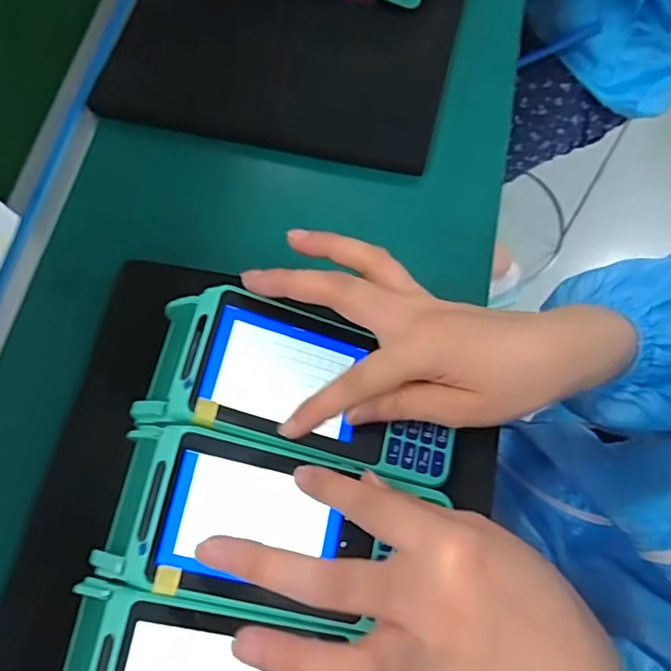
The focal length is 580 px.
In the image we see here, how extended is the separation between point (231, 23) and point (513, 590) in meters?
0.460

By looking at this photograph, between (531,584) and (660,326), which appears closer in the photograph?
(531,584)

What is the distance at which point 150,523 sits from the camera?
244mm

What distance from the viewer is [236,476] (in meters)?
0.264

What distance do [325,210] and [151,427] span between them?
8.14 inches

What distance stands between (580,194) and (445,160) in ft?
3.128

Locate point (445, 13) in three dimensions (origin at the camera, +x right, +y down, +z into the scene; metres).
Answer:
(0.082, -0.245, 0.486)

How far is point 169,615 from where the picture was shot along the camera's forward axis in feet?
0.761

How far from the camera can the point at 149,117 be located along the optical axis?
1.411 ft

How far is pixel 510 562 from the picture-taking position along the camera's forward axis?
0.723 feet

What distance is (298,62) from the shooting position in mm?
486

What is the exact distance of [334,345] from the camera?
308mm

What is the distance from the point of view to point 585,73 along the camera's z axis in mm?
767

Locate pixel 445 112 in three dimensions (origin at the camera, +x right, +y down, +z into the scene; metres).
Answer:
(0.076, -0.156, 0.443)

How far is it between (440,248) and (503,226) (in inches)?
38.02

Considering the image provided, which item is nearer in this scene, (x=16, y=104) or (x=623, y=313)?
(x=623, y=313)

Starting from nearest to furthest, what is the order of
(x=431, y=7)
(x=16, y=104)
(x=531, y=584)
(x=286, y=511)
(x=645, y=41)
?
(x=531, y=584), (x=286, y=511), (x=431, y=7), (x=645, y=41), (x=16, y=104)

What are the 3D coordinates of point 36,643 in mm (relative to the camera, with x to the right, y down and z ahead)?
(-212, 219, 370)

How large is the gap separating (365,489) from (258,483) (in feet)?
0.175

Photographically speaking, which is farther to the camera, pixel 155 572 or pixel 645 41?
pixel 645 41

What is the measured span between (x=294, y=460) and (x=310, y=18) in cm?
37.3

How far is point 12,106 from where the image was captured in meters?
1.186

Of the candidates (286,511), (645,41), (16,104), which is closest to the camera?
(286,511)
